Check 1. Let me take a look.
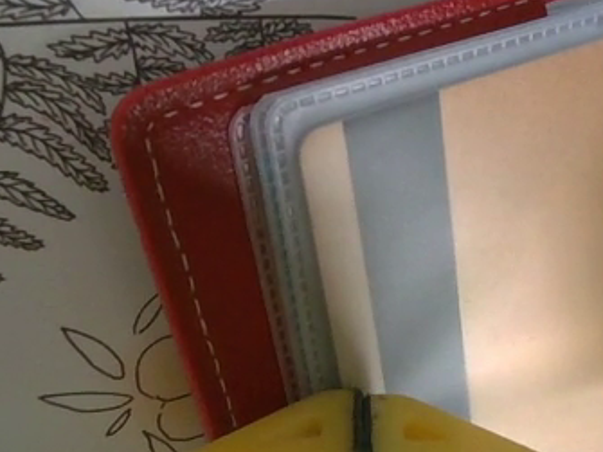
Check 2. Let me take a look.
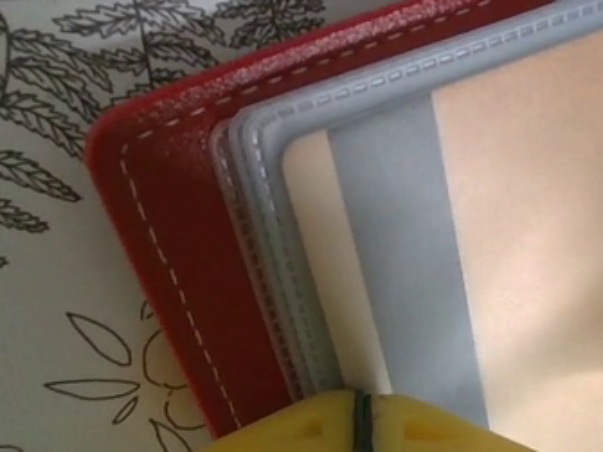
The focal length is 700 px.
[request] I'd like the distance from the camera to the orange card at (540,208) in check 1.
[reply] approximately 96 millimetres
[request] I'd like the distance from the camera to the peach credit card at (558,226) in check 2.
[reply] approximately 94 millimetres
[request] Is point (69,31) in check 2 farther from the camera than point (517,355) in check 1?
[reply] nope
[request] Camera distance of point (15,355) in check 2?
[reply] approximately 83 millimetres
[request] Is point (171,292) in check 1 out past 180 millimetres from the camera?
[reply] nope
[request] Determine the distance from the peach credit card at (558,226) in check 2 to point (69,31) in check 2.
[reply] approximately 66 millimetres
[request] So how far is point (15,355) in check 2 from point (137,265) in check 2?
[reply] approximately 19 millimetres
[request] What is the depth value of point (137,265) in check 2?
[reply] approximately 79 millimetres
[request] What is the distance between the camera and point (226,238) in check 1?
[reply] approximately 82 millimetres
